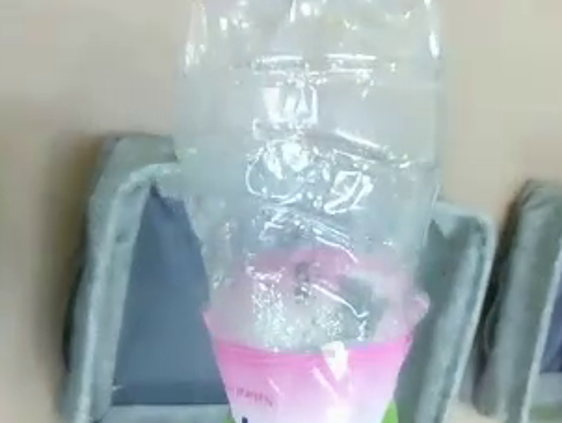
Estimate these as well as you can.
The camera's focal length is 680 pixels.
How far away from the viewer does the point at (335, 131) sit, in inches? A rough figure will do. 4 in
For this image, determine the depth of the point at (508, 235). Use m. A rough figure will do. 0.59 m
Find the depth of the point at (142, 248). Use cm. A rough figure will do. 44 cm
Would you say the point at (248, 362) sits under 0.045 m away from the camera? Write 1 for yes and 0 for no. 0
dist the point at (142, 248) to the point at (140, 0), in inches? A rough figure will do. 6 in
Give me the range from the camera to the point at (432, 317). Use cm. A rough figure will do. 52 cm
